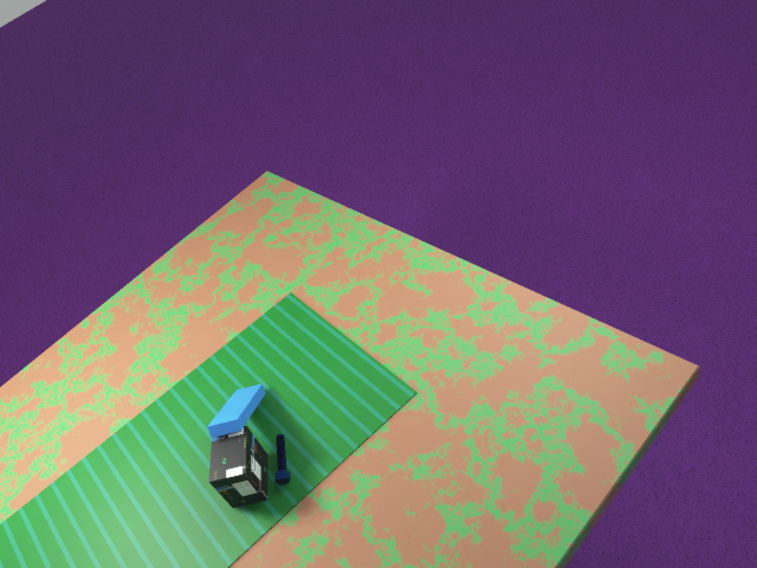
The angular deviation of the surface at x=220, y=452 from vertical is 90°.
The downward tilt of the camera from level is 45°.
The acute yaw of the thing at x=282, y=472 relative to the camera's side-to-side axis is 81°.
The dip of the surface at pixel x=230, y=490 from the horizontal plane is 90°.
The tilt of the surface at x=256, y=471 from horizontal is 90°.
